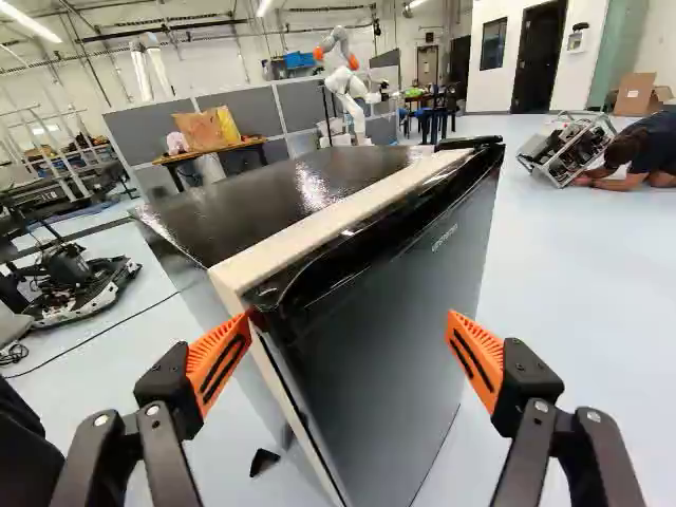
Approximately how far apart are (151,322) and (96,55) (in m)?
5.686

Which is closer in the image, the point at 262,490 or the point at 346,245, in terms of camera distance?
the point at 346,245

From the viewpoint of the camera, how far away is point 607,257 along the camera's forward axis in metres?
1.314

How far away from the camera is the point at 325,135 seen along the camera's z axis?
2.516 meters

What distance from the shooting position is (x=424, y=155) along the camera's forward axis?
390 millimetres

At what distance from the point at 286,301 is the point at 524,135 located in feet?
16.502

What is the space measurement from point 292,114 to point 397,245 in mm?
3174

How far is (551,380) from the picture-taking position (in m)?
0.108

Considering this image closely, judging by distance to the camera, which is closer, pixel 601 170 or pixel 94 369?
pixel 94 369

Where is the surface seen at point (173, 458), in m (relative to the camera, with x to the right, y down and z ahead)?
(-0.061, 0.068, 0.086)

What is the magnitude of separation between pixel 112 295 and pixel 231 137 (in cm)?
160.5

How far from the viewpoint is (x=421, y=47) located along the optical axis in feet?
21.380

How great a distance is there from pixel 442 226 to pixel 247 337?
0.226 meters

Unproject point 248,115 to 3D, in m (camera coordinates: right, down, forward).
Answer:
(-1.033, -1.543, 2.598)

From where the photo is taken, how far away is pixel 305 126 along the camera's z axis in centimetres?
296.1

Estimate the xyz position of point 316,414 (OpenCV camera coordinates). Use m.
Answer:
(-0.026, 0.124, 0.208)

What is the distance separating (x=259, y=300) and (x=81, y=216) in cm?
525.7

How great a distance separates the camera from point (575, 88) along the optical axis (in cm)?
453.2

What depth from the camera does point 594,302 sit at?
107.6 cm

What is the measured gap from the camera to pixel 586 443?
9.2 cm

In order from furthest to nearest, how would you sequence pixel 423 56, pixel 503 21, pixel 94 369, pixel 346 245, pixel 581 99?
pixel 423 56 > pixel 503 21 > pixel 581 99 > pixel 94 369 > pixel 346 245

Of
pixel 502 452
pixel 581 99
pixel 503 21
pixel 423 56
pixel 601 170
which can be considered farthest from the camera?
pixel 423 56

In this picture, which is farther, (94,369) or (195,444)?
(94,369)
